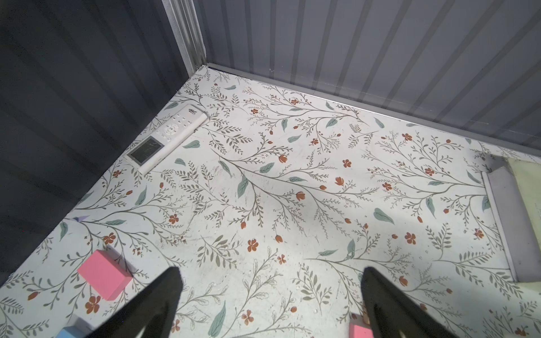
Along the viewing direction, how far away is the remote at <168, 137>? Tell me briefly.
0.346 meters, roughly.

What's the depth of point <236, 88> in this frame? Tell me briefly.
Approximately 0.442 meters.

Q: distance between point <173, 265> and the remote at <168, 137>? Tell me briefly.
I get 0.205 meters.

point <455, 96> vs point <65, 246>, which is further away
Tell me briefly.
That's point <455, 96>.

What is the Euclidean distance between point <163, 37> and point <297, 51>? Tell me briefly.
The distance is about 0.300 meters.

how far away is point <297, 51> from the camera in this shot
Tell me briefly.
Around 0.424 meters.

